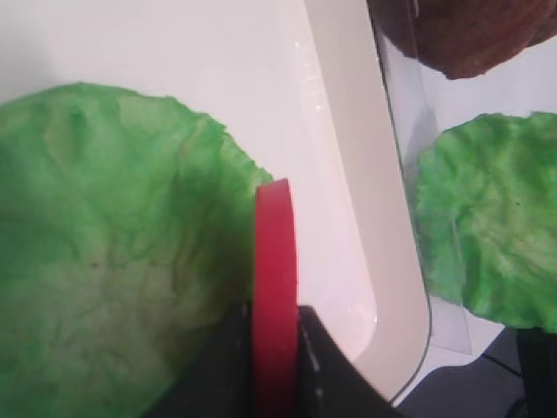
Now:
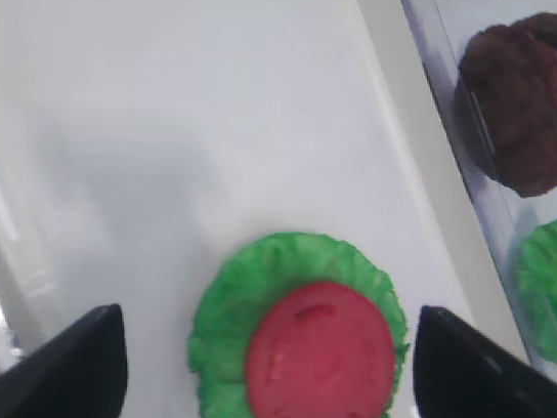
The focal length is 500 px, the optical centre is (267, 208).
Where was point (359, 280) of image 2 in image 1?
[227, 183]
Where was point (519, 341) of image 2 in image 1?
[417, 274]
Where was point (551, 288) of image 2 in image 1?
[450, 208]
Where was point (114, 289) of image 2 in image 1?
out of view
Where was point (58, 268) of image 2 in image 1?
out of view
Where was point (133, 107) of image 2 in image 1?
out of view
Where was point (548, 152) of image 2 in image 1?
[510, 1]
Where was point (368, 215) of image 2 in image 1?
[241, 87]
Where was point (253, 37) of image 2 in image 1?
out of view
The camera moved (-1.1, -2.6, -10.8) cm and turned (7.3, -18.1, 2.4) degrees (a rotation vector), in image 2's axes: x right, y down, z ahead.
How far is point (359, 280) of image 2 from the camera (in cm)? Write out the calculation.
In image 1: (227, 183)
Lens distortion: small
Without the rotation = (227, 183) rotated by (-7.3, 18.1, -2.4) degrees = (388, 246)
Parallax in y = 246 - 280 = -34 px
Pixels from centre = 246 - 208 = 38 px
Depth = (focal length · move down - pixels from centre · move ahead) / parallax = (500 · (-2.6) - 38 · (-10.8)) / (-34) = (-1300 - (-410.4)) / (-34) = -889.6 / (-34) = 26.2 cm
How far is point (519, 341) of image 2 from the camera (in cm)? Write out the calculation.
In image 1: (417, 274)
Lens distortion: small
Without the rotation = (417, 274) rotated by (-7.3, 18.1, -2.4) degrees = (627, 347)
Parallax in x = 627 - 519 = 108 px
Pixels from centre = 627 - 267 = 360 px
Depth = (focal length · move right - pixels from centre · move ahead) / parallax = (500 · (-1.1) - 360 · (-10.8)) / 108 = (-550 - (-3888)) / 108 = 3338 / 108 = 30.9 cm
